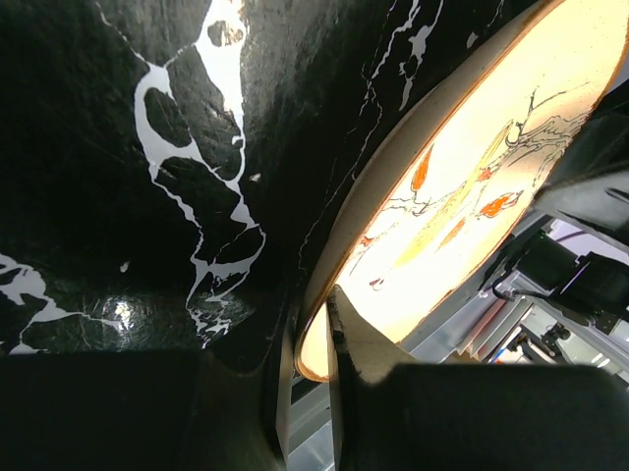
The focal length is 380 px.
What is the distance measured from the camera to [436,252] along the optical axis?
0.766 feet

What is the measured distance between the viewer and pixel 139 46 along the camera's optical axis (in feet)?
0.209

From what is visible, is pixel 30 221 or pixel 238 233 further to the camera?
pixel 238 233

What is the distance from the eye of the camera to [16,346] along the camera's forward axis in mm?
84

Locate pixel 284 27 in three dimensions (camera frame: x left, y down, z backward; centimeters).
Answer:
(0.7, -4.4, -8.0)

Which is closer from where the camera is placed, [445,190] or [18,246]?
[18,246]

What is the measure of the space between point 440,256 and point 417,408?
21.5 centimetres

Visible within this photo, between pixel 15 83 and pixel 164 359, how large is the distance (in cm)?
5.1

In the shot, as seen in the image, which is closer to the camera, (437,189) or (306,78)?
(306,78)

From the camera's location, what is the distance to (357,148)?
0.126m

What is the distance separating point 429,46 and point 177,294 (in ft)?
0.352

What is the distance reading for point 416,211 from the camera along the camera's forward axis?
6.59 inches

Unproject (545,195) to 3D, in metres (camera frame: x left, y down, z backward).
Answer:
(-0.130, -0.025, -0.215)

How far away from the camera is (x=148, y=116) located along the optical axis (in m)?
0.072

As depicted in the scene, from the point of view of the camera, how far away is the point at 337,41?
0.302ft

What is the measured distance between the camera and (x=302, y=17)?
8.1 centimetres

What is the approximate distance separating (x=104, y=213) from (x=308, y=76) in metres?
0.056
